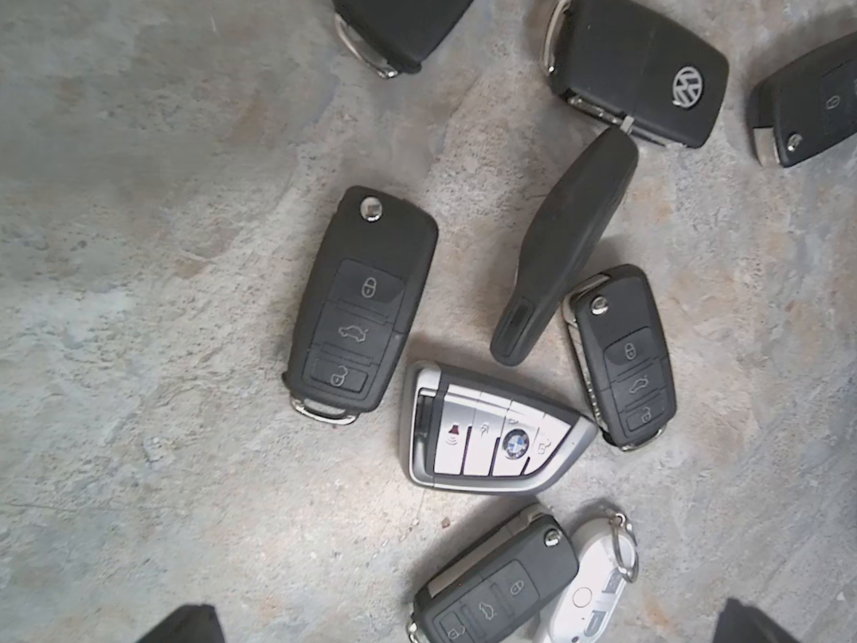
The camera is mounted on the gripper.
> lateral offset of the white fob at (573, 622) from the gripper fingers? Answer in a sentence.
The lateral offset of the white fob at (573, 622) from the gripper fingertips is 4.1 centimetres to the right.
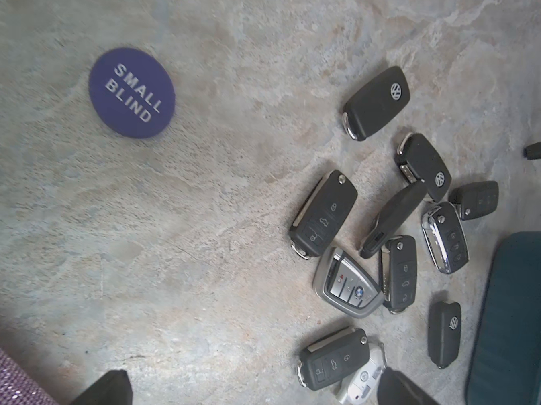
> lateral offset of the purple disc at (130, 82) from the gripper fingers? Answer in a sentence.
The lateral offset of the purple disc at (130, 82) from the gripper fingertips is 7.3 centimetres to the left.
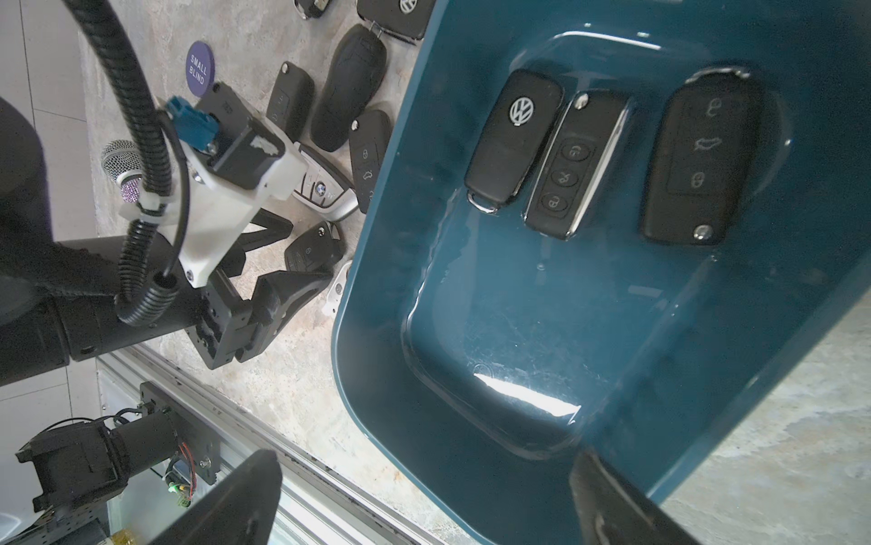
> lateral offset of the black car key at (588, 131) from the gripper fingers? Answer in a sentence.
The lateral offset of the black car key at (588, 131) from the gripper fingertips is 7.9 centimetres to the right.
